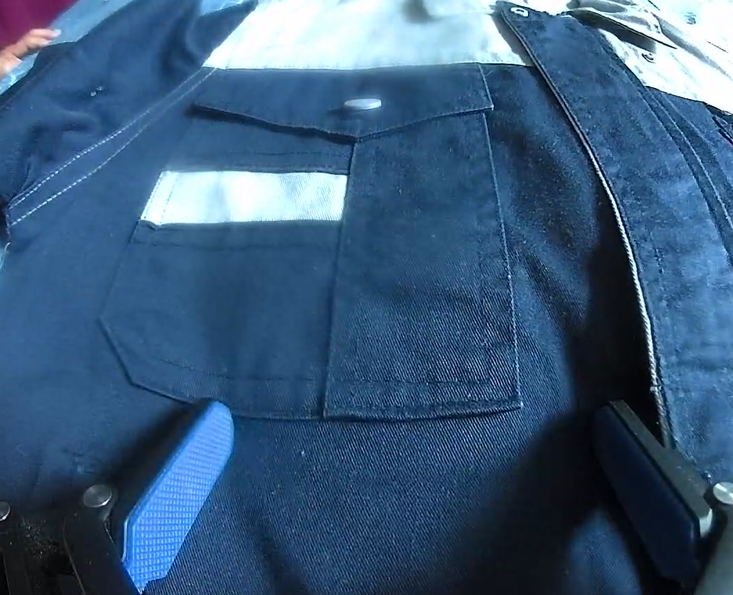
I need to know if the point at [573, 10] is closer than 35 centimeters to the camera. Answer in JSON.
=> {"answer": true}
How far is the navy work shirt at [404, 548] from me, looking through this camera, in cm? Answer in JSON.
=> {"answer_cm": 8.4}
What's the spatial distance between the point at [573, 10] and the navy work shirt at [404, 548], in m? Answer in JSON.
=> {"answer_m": 0.329}
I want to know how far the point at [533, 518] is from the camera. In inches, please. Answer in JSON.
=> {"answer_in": 3.3}
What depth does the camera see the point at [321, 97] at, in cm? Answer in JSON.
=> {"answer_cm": 16.9}
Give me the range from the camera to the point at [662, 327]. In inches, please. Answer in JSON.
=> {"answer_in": 3.8}
